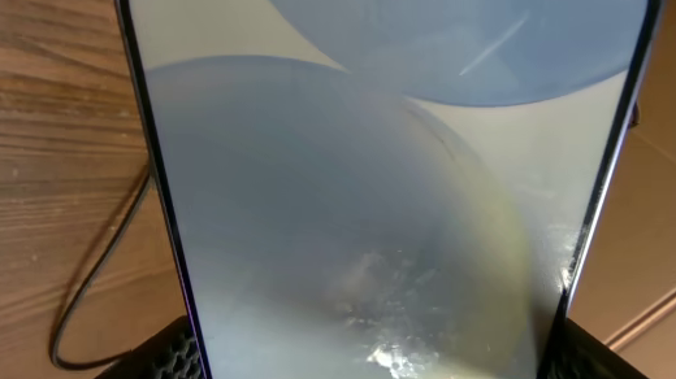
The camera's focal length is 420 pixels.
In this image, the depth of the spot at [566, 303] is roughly 3.1 inches.
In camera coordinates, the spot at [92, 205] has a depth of 9.8 inches.
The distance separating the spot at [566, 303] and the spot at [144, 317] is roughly 15.1 inches.
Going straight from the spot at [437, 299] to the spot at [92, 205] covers 9.2 inches.
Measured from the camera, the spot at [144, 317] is 15.1 inches away.
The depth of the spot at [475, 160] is 2.6 inches.
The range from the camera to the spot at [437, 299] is 3.1 inches.
